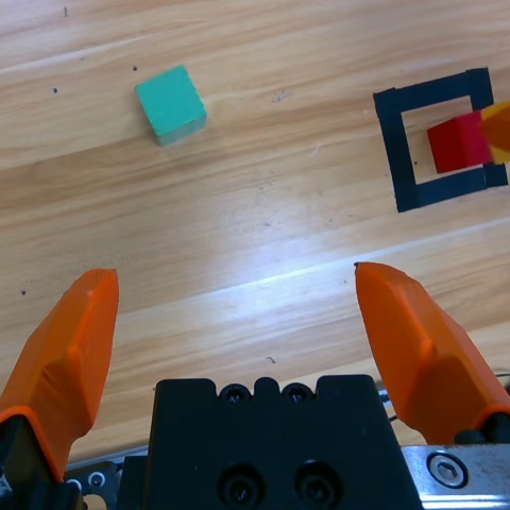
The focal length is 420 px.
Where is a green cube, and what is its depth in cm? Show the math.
Pixel: (172, 103)
Edge pixels: (158, 76), (186, 134)
Size in the image = √((186 - 158)² + (134 - 76)²) = 64 px
Actual size ≈ 4.6 cm
Depth = focal length × actual size / size in the image = 420 × 4.6 / 64 = 30.2 cm
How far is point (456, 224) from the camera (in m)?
0.361
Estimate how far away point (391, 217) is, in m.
0.358
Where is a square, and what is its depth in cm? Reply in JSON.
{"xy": [472, 84], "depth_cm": 35.3}
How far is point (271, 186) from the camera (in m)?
0.351
